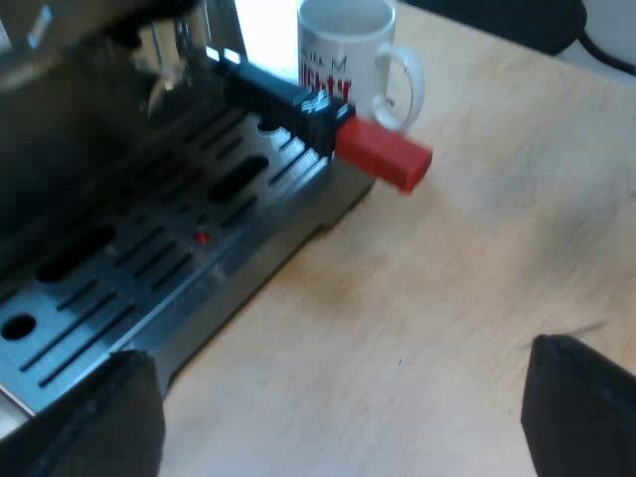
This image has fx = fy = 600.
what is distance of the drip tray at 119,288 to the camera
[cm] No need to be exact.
about 36 centimeters

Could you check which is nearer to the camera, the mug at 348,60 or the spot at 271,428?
the spot at 271,428

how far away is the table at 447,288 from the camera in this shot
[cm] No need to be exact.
about 43 centimeters

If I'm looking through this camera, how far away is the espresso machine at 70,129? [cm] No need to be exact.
about 38 centimeters

